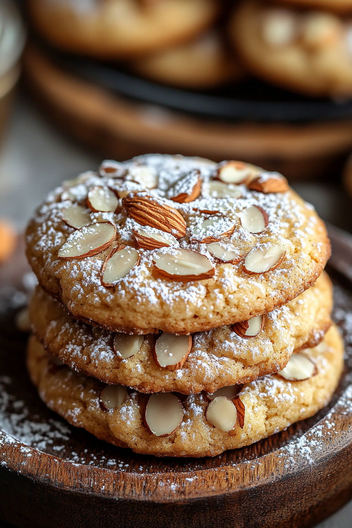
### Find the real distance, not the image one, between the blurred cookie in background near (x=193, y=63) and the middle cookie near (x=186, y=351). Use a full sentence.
A string stretched from the blurred cookie in background near (x=193, y=63) to the middle cookie near (x=186, y=351) would measure 23.4 cm.

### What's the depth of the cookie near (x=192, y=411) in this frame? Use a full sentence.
From the lens, the cookie near (x=192, y=411) is about 21.1 cm away.

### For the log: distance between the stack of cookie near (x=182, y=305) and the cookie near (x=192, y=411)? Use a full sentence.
In the real scene, the stack of cookie near (x=182, y=305) and the cookie near (x=192, y=411) are separated by 3.2 cm, point to point.

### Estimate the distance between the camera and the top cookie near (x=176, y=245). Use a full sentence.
From the viewpoint of this photo, the top cookie near (x=176, y=245) is 20.7 cm away.

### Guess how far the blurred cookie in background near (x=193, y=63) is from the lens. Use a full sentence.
The distance from the camera to the blurred cookie in background near (x=193, y=63) is 40.1 cm.

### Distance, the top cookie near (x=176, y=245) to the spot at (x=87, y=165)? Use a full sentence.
As the crow flies, the top cookie near (x=176, y=245) to the spot at (x=87, y=165) is 23.8 cm.

